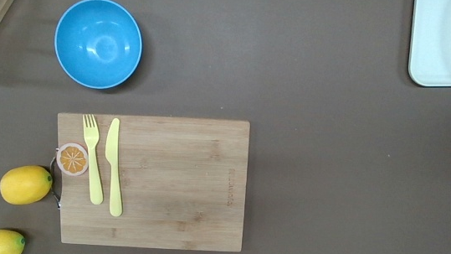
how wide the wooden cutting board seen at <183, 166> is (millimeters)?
322
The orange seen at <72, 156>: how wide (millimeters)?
54
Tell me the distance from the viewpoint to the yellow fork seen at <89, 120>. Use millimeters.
549
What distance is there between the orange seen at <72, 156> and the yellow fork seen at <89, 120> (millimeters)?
70
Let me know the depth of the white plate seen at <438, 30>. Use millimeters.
536
